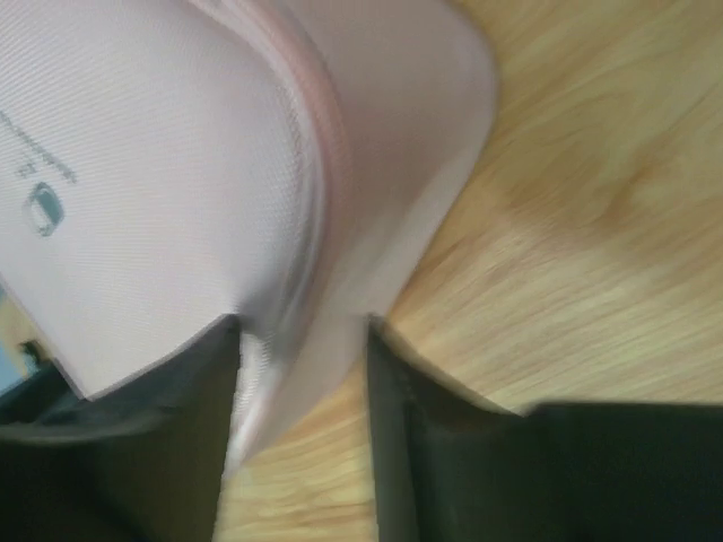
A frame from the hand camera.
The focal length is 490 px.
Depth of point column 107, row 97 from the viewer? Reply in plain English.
Point column 107, row 97 lies at roughly 132 millimetres from the camera.

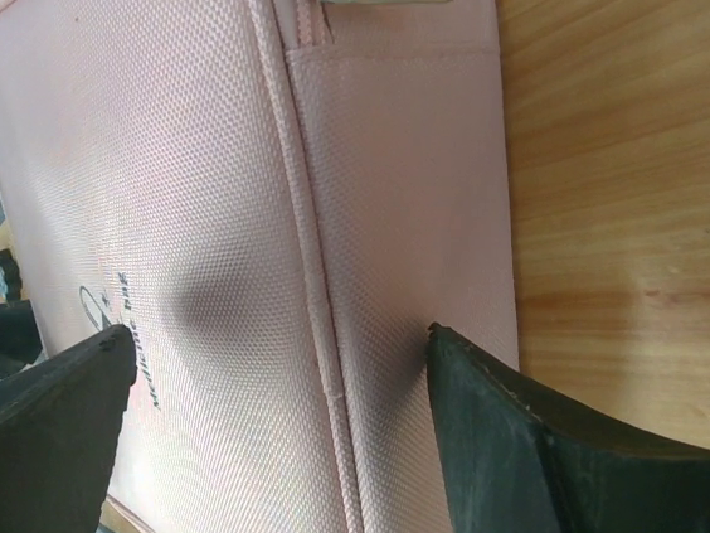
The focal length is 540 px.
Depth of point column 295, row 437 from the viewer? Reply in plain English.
Point column 295, row 437 lies at roughly 140 millimetres from the camera.

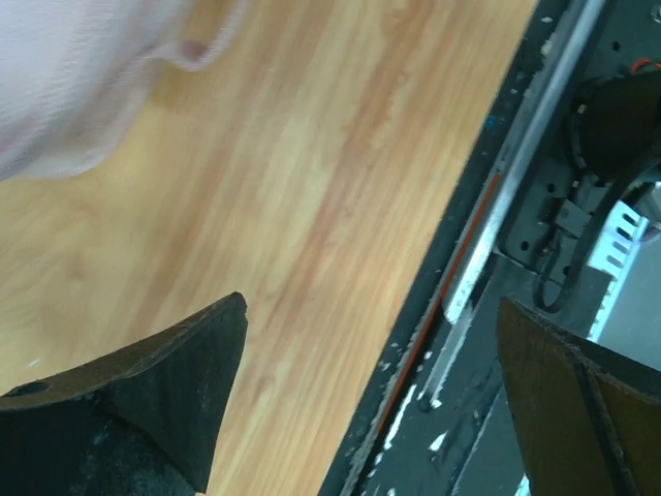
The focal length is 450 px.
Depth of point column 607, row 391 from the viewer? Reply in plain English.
Point column 607, row 391 lies at roughly 75 millimetres from the camera.

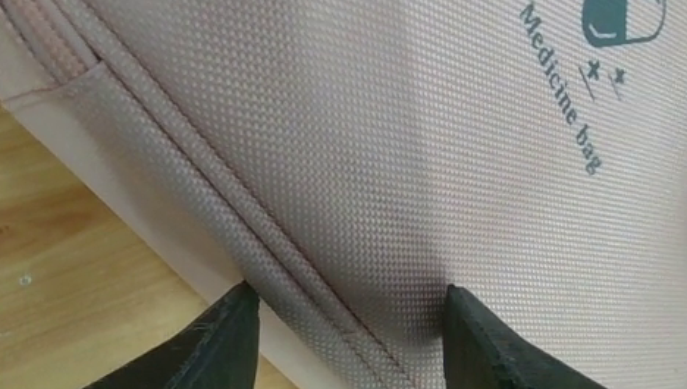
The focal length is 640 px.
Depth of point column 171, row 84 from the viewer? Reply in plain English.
Point column 171, row 84 lies at roughly 115 millimetres from the camera.

